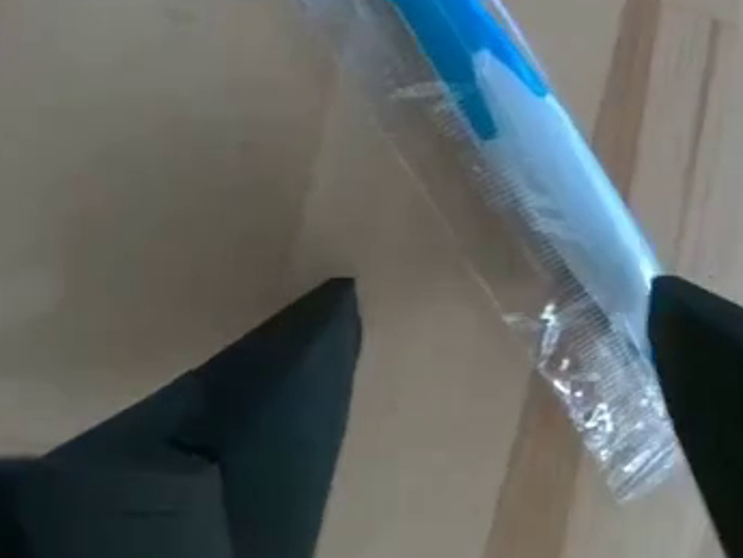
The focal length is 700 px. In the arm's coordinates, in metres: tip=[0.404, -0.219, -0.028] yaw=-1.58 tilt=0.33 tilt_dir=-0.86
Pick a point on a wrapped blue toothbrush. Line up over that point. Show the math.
Wrapped blue toothbrush: at (455, 121)
Where the gripper would land: (511, 300)
Error right in the image: about -0.009 m
Error up in the image: about 0.028 m
Image right, in the arm's axes = (cos(yaw), sin(yaw)) = (cos(-1.58), sin(-1.58)) = (-0.009, -1.000)
Image up, in the arm's axes = (-sin(yaw), cos(yaw)) = (1.000, -0.009)
Move = error right * image right + error up * image up = -0.009 * (-0.009, -1.000) + 0.028 * (1.000, -0.009) = (0.028, 0.009) m
New position = tip + move = (0.404, -0.219) + (0.028, 0.009) = (0.432, -0.210) m
Length of the move = sqrt(0.028^2 + 0.009^2) = 0.029 m
Lined up before the move (within 0.02 m)? 0.029 >= 0.02, so no
